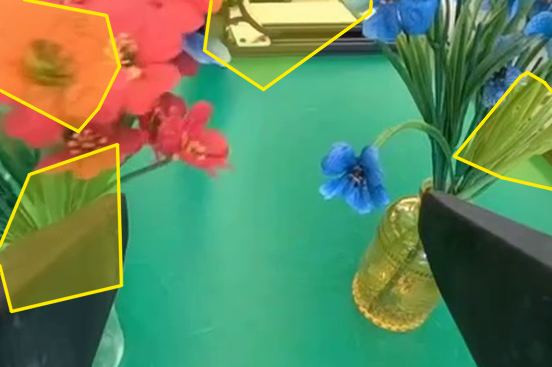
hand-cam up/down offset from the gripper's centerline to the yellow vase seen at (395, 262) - Down 14 centimeters.
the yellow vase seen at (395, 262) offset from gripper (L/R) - Right 11 centimeters.
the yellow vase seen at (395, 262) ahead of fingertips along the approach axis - 17 centimeters.
